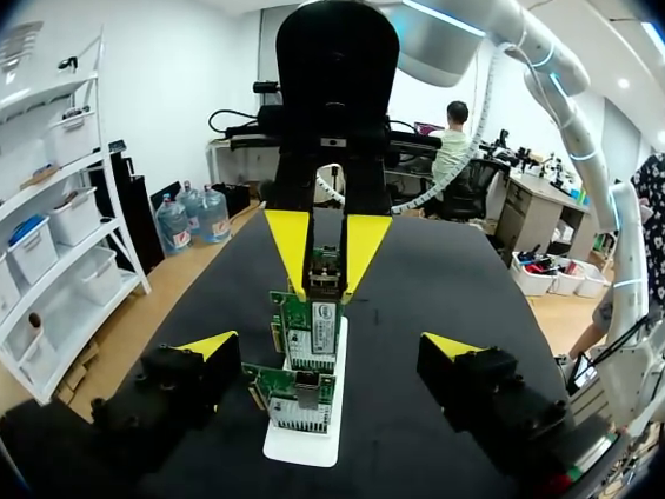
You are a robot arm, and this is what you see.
the spot at (148,303) distance from lens: 127 cm.
the spot at (283,445) depth estimate: 20 cm.
range to the spot at (245,88): 269 cm.
camera depth of the spot at (311,181): 15 cm.
more distant: the spot at (252,201) or the spot at (224,279): The spot at (252,201).
Distance (the spot at (224,279), the spot at (438,115)): 304 cm.
the spot at (438,115) camera distance: 249 cm.
real distance the spot at (148,303) to the spot at (245,88): 290 cm.
